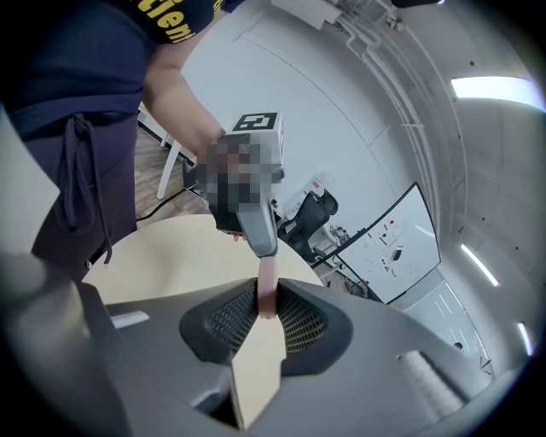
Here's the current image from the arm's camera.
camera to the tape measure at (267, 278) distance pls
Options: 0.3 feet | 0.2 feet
0.3 feet
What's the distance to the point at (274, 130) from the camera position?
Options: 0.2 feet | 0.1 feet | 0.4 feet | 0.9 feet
0.4 feet
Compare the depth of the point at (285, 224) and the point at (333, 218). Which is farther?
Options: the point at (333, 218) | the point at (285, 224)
the point at (333, 218)
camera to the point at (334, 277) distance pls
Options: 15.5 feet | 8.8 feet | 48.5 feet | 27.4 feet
8.8 feet
